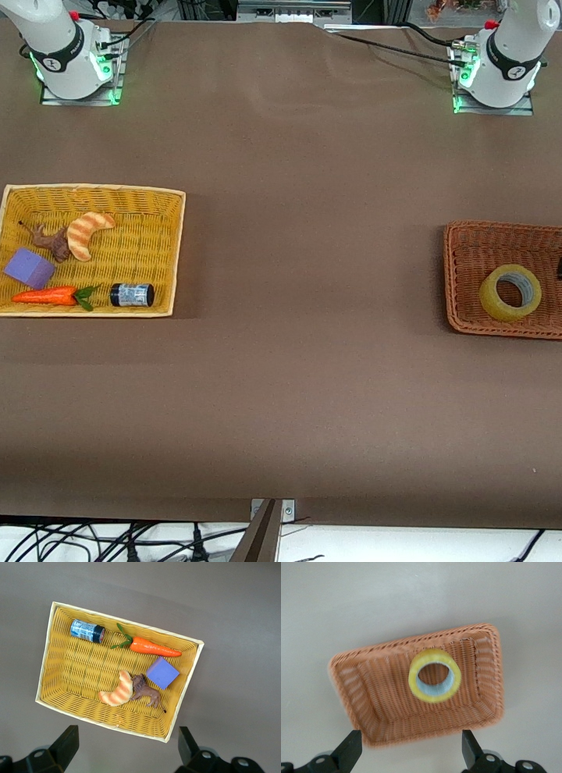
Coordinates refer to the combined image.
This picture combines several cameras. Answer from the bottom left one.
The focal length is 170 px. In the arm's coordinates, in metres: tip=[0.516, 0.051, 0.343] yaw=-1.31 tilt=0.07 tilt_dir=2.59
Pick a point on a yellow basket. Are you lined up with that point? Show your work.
Yellow basket: at (66, 676)
Where the gripper would land: (142, 669)
Offset right in the picture ≈ -0.231 m
Offset up in the picture ≈ -0.019 m
Picture right, in the arm's axes = (cos(yaw), sin(yaw)) = (cos(-1.31), sin(-1.31)) = (0.258, -0.966)
Picture up, in the arm's axes = (-sin(yaw), cos(yaw)) = (0.966, 0.258)
Move = offset right × picture right + offset up × picture up = -0.231 × (0.258, -0.966) + (-0.019) × (0.966, 0.258) = (-0.078, 0.218) m
New position = tip + move = (0.516, 0.051) + (-0.078, 0.218) = (0.438, 0.269) m
Distance to move = √((-0.078)² + 0.218²) = 0.232 m
Lined up (within 0.02 m)? 0.232 ≥ 0.02, so no
